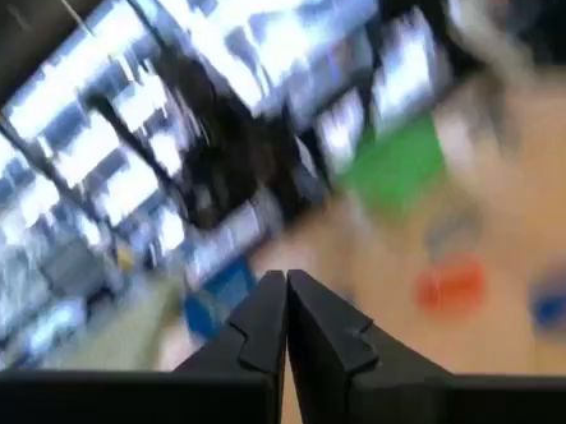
Which of these is closer to the viewer: the surface at (541, 259) or the surface at (197, 18)? surface at (541, 259)
Check: the surface at (345, 247) nearer than 0.3 m to camera? Write 1 for yes and 0 for no. 0
Is the surface at (484, 198) or is the surface at (263, 360) the farther one from the camera? surface at (484, 198)
Estimate the distance between the camera and the surface at (381, 41). In meters, please. Just the number. 0.682
the depth at the surface at (302, 326) (meters)? Just the number. 0.083
